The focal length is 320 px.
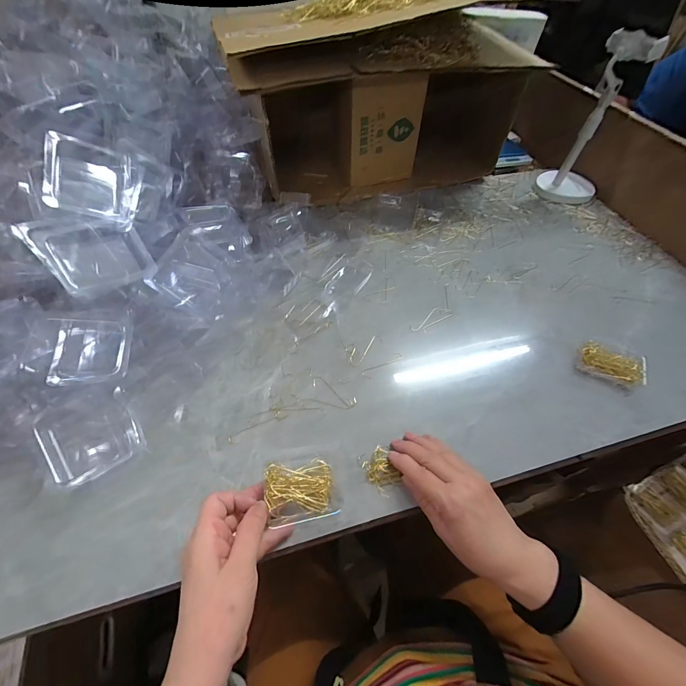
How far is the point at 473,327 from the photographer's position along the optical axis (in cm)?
49.7

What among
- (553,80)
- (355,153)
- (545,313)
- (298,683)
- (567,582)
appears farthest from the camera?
(553,80)

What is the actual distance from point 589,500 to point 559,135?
0.819 m

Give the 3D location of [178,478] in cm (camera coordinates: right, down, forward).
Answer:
(-17.7, 14.6, 35.4)

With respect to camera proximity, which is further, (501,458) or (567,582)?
(501,458)

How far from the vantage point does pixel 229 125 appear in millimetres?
552

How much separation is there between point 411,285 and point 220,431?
364 millimetres

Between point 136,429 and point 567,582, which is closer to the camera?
point 567,582

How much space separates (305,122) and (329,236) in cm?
34.6

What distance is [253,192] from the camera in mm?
582

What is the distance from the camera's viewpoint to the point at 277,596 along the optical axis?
0.415 m

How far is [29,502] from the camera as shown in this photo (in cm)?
34.4

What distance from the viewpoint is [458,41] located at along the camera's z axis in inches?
20.43

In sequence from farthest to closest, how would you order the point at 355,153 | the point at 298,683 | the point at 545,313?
the point at 355,153 > the point at 545,313 > the point at 298,683

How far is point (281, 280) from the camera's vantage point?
52.8 cm

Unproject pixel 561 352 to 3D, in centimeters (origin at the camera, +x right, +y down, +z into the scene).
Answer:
(31.5, 1.4, 46.5)

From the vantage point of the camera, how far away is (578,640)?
0.885 feet

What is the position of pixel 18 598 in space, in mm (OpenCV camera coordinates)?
(-296, 232, 302)

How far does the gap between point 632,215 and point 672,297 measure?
352mm

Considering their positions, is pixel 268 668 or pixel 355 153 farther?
pixel 355 153

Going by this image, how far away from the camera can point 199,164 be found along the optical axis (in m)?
0.536

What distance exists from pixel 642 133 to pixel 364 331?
747 mm

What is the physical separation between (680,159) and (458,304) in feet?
1.703
